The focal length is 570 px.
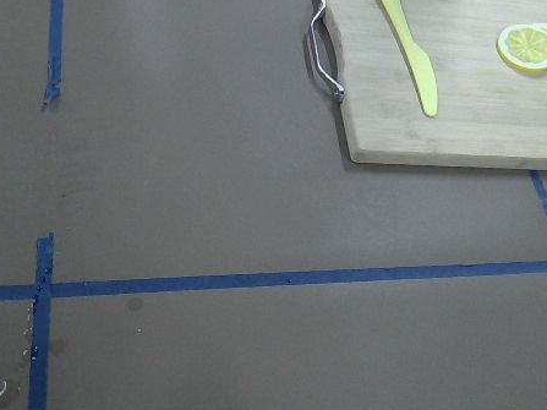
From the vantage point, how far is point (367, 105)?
1.562ft

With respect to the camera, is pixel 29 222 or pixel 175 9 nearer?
pixel 29 222

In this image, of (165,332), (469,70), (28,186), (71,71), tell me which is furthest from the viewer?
(469,70)

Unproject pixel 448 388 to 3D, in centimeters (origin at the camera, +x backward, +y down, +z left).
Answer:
(-38.1, 12.6, -12.0)

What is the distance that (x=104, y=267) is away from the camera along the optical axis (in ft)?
1.239

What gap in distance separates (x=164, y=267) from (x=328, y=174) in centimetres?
15.2

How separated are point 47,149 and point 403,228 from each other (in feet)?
0.891

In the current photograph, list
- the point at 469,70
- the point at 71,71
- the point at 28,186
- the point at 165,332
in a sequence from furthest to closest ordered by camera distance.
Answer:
the point at 469,70 → the point at 71,71 → the point at 28,186 → the point at 165,332

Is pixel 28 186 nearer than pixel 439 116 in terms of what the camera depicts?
Yes

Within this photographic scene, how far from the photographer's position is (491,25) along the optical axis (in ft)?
1.855

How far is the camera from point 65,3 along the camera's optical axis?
0.492 m

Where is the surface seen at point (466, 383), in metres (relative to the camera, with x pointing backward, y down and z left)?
(-0.386, 0.124, -0.134)

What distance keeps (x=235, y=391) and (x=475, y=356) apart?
0.174m

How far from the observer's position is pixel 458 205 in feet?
1.529

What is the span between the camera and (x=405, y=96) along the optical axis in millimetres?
491

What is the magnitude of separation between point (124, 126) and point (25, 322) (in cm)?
16.5

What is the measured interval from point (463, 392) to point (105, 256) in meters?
0.260

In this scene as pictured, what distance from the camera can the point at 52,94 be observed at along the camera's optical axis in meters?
0.440

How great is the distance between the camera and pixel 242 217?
1.375 ft

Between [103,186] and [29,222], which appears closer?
[29,222]

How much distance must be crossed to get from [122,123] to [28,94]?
0.238 ft

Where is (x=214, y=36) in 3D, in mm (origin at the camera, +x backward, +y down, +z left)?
(-508, -147, 51)

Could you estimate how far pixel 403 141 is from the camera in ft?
1.523
